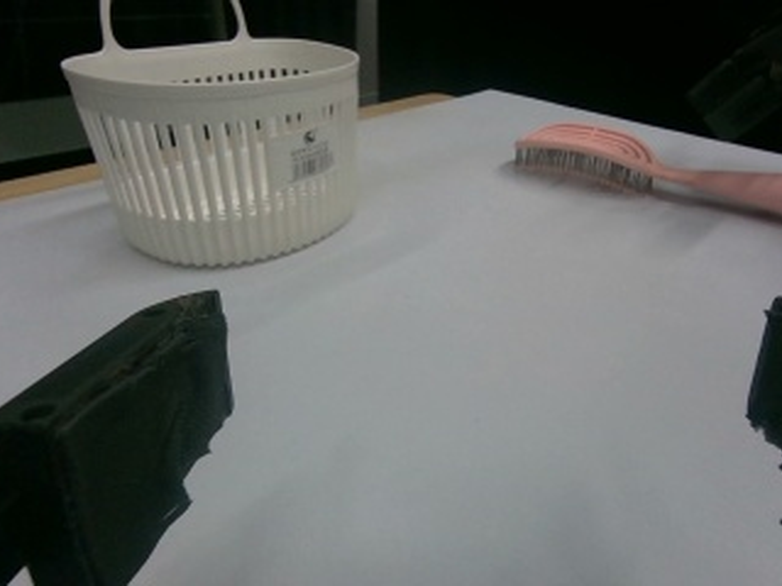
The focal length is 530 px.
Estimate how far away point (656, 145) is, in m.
0.55
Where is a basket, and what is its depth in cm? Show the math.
Location: (216, 147)
Edge pixels: (86, 133), (355, 133)
Span in pixels = 355 − 86 = 269 px
True span ≈ 14.0 cm
Distance from the camera = focal length × true span / span in pixels = 530 × 14.0 / 269 = 27.6 cm
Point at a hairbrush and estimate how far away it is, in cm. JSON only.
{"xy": [604, 155], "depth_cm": 42.4}
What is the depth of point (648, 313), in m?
0.29
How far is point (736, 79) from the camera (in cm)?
41.0
